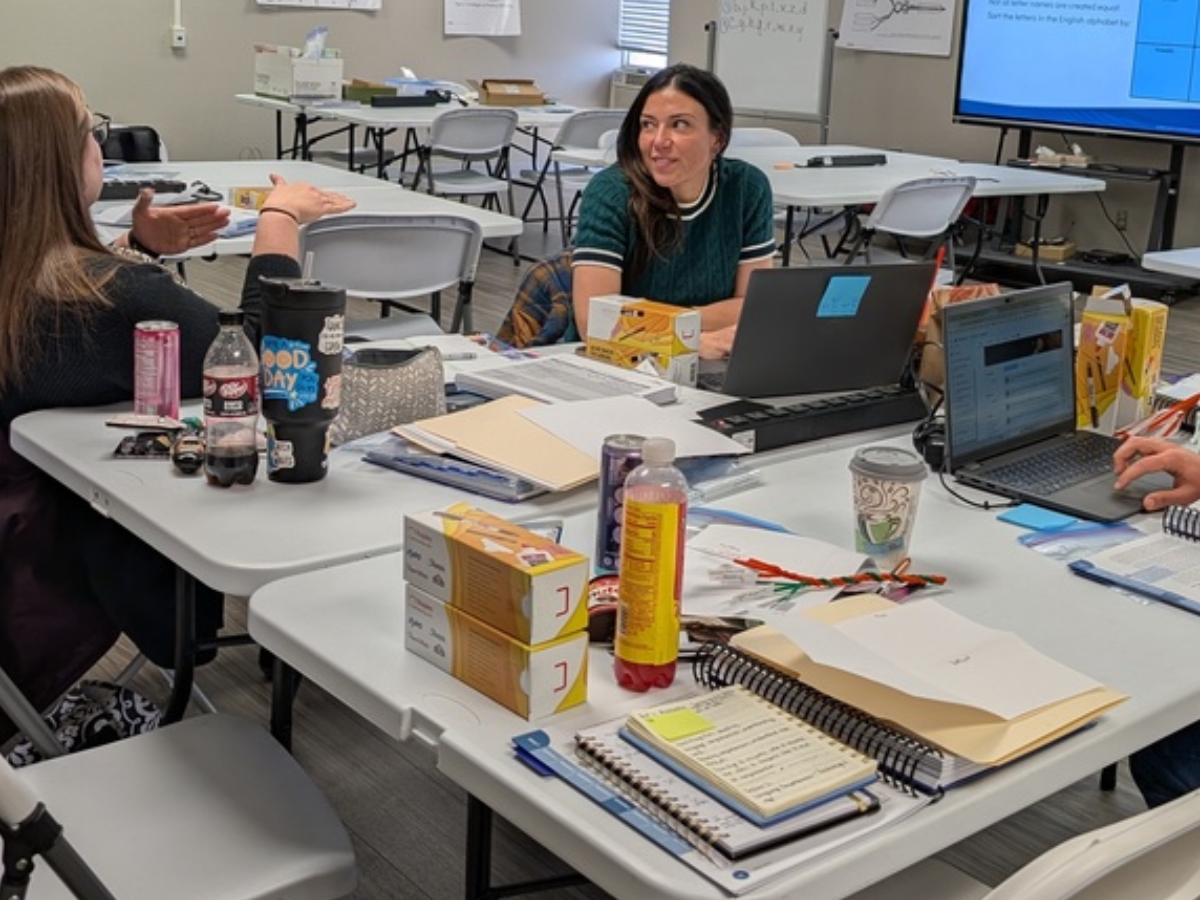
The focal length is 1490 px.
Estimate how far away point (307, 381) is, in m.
1.896
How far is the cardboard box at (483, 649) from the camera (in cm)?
140.2
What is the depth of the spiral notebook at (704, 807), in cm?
124.1
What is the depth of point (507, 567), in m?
1.362
